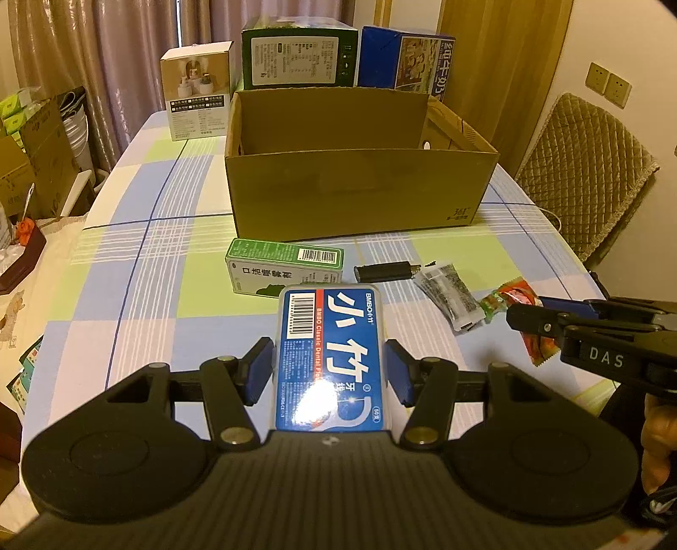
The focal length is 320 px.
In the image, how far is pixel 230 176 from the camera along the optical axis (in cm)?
30.1

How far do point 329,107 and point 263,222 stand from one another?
24.7 cm

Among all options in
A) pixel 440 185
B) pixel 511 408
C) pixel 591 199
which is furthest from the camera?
pixel 591 199

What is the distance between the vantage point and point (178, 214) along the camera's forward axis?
41.6 cm

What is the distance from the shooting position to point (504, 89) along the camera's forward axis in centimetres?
77.4

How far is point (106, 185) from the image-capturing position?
0.453 m

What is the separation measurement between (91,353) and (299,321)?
274 mm

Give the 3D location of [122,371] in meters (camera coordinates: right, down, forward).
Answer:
(-0.208, 0.103, 0.256)

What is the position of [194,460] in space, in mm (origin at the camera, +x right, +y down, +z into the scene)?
(-26, 37, 49)

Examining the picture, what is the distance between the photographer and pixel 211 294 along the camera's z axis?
1.085ft

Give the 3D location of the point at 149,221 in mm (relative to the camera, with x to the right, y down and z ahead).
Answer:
(-262, -68, 402)

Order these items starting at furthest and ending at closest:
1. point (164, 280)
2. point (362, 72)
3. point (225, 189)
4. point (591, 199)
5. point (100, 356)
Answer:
point (591, 199) > point (362, 72) > point (225, 189) > point (164, 280) > point (100, 356)

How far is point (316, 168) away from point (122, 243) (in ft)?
0.947

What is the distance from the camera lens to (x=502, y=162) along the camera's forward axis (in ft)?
3.318

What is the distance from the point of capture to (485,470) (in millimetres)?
45

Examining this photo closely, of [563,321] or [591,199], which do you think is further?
[591,199]

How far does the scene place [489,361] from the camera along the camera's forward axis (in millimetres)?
296

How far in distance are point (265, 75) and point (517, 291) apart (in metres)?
0.514

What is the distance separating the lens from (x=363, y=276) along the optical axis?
0.353 meters

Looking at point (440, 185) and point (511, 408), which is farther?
point (440, 185)

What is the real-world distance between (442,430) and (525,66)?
1112 millimetres

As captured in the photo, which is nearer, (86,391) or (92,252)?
(86,391)

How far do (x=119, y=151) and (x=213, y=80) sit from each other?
4.335ft
